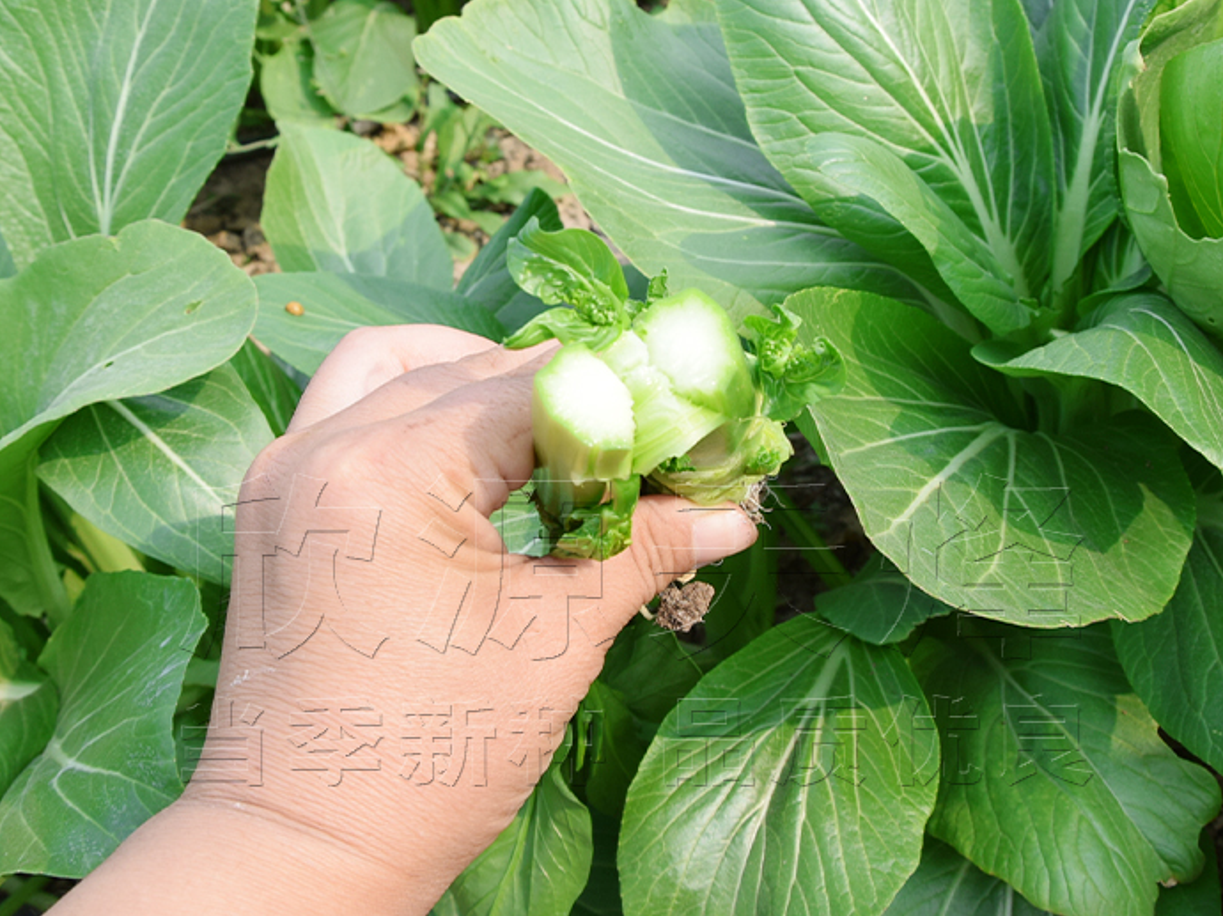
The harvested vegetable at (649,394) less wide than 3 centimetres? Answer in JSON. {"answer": false}
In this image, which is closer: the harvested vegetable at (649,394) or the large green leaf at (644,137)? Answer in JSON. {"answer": "harvested vegetable"}
